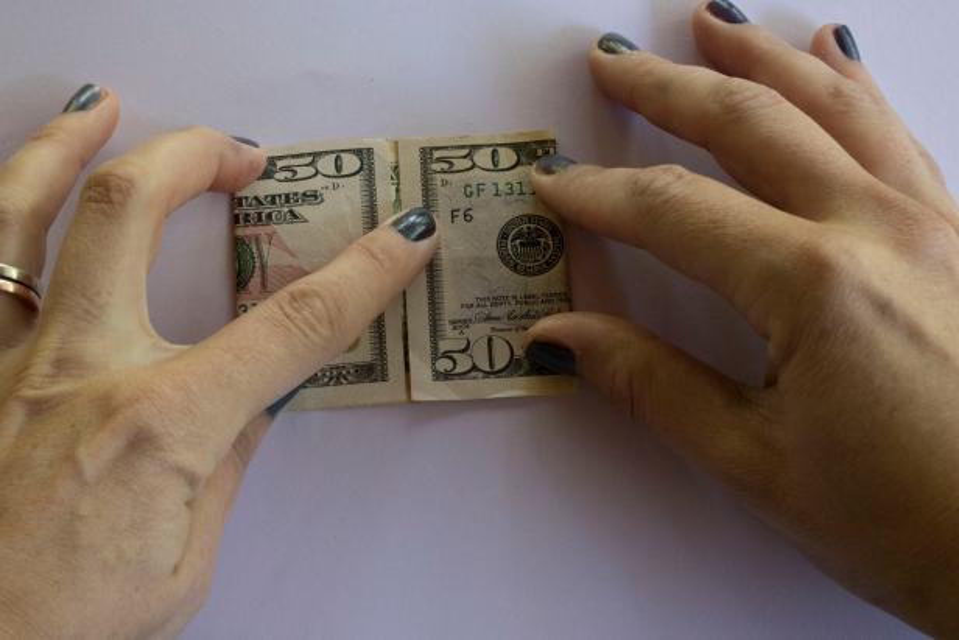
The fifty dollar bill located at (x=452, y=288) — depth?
25.0 centimetres from the camera.
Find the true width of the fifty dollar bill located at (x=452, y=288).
Roughly 8.7 centimetres.
